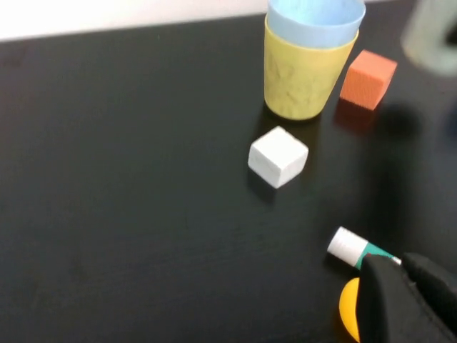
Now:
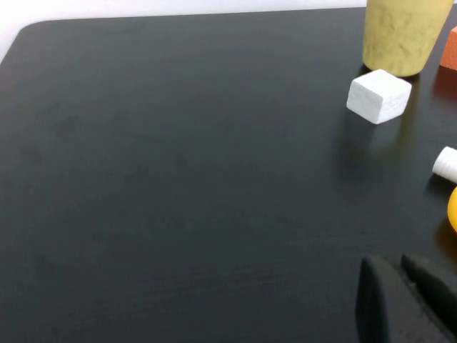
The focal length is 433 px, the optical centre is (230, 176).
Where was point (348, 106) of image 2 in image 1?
[249, 165]
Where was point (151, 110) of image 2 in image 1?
[39, 190]
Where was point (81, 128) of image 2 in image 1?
out of view
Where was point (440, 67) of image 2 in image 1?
[339, 99]
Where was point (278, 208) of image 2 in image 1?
[179, 322]
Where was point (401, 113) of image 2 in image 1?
[300, 171]
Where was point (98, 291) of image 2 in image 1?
out of view
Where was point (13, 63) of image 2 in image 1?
out of view
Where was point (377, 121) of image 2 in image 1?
[277, 186]
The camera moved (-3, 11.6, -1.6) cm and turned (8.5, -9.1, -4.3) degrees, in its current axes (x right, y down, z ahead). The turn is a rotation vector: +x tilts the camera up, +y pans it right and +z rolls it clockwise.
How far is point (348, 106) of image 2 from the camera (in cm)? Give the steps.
In image 1: (249, 165)
Lens distortion: small
Corrected for the turn = (249, 165) rotated by (-8.5, 9.1, 4.3) degrees = (318, 234)
Shift in y = 234 − 106 = 128 px
Pixels from centre = 234 − 176 = 58 px
Depth = (focal length × move down − pixels from centre × move ahead) / shift = (433 × 11.6 − 58 × (-1.6)) / 128 = (5022.8 − (-92.8)) / 128 = 5115.6 / 128 = 40.0 cm
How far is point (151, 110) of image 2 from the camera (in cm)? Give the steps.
In image 1: (39, 190)
Lens distortion: small
Corrected for the turn = (39, 190) rotated by (-8.5, 9.1, 4.3) degrees = (112, 241)
Shift in y = 241 − 110 = 131 px
Pixels from centre = 241 − 176 = 65 px
Depth = (focal length × move down − pixels from centre × move ahead) / shift = (433 × 11.6 − 65 × (-1.6)) / 131 = (5022.8 − (-104)) / 131 = 5126.8 / 131 = 39.1 cm
